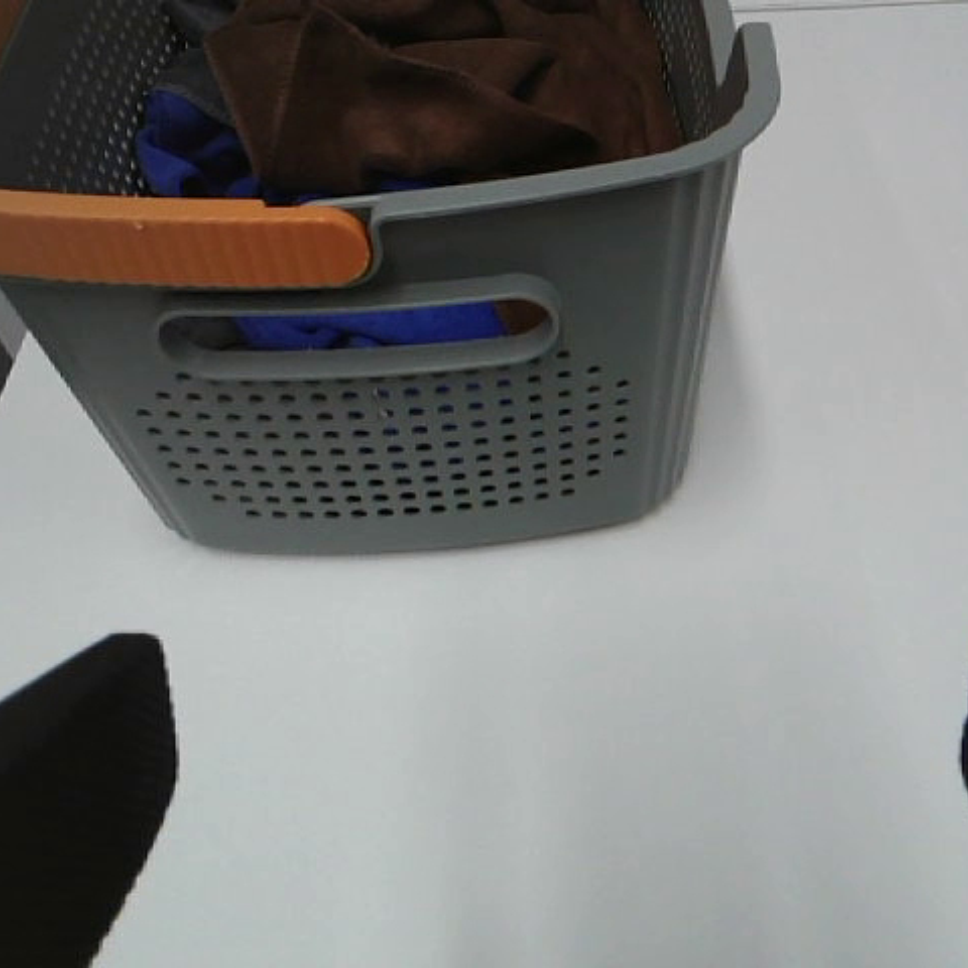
<question>Would turning the camera to the left make the orange handle seen at (218, 243) drift toward the edge of the frame?</question>
<answer>No.</answer>
<question>Trimming one side off the image so that the blue cloth seen at (192, 152) stays in, which side goes, the right or left?</question>
<answer>Right.</answer>
